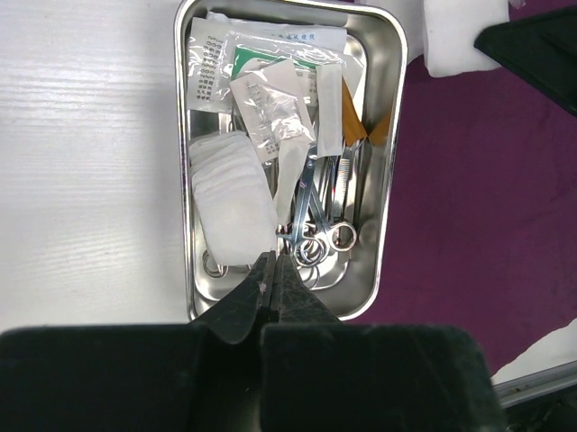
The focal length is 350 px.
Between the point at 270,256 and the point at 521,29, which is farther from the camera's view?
the point at 521,29

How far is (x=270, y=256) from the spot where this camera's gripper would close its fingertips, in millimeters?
13

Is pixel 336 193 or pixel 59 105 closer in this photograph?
pixel 59 105

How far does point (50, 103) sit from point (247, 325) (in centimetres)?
23.4

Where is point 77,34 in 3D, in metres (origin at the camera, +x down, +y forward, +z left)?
(-0.119, 0.222, 0.136)

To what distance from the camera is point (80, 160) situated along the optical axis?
243mm

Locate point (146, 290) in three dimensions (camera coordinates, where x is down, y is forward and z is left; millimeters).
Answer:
(56, 284, 117)

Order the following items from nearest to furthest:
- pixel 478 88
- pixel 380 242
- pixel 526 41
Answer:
pixel 526 41 → pixel 380 242 → pixel 478 88

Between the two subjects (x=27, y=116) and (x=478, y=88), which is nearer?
(x=27, y=116)

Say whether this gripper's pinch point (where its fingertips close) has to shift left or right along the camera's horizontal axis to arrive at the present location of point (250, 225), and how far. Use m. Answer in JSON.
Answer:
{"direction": "left", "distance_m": 0.024}

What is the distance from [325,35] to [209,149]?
12.0 cm

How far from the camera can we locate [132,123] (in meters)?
0.247

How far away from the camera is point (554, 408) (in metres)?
0.525

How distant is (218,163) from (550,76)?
0.703 feet

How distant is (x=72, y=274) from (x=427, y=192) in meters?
0.317

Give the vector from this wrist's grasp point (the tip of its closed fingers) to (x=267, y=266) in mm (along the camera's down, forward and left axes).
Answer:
(0, -26, 2)

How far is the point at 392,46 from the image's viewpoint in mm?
255

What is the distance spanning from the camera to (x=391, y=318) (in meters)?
0.378

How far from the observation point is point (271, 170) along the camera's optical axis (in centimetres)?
27.7

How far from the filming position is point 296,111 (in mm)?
264

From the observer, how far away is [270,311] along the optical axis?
3.35 inches

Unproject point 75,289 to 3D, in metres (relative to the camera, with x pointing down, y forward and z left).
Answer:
(0.052, 0.266, 0.164)

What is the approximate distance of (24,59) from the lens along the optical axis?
0.711ft

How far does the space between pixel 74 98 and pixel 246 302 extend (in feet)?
0.716

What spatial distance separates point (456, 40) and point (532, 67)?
0.164ft

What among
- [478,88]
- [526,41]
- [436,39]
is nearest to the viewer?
[526,41]

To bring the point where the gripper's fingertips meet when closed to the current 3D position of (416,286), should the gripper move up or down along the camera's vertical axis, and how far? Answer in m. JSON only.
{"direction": "down", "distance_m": 0.054}
